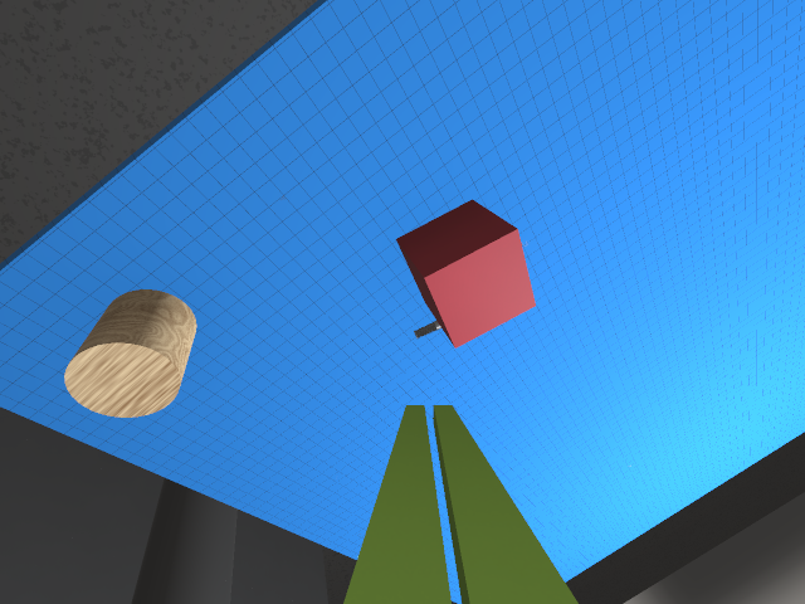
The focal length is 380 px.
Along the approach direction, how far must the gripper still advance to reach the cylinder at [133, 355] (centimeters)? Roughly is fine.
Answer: Roughly 3 centimeters.
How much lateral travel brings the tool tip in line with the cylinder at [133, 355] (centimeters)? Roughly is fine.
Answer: 12 centimeters to the left.
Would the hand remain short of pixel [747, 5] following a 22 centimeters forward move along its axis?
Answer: No.
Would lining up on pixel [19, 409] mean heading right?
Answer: No.
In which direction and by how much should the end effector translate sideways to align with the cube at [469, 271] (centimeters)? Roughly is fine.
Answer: 2 centimeters to the right.
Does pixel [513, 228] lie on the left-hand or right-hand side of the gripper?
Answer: Right.
